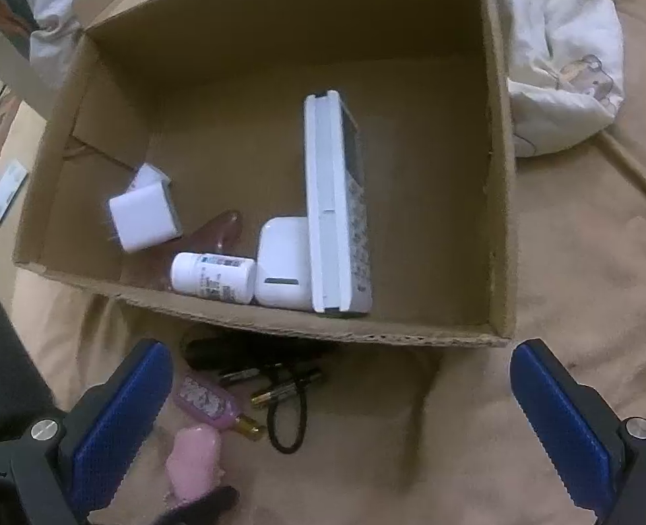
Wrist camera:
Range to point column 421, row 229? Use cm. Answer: approximately 22.3 centimeters
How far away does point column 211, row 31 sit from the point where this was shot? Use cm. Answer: approximately 23.5 centimeters
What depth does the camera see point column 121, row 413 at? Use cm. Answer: approximately 8.1 centimeters
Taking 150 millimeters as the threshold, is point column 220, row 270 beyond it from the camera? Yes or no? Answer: yes
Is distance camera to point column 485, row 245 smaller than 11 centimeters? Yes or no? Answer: no
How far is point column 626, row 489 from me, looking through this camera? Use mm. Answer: approximately 48 millimeters
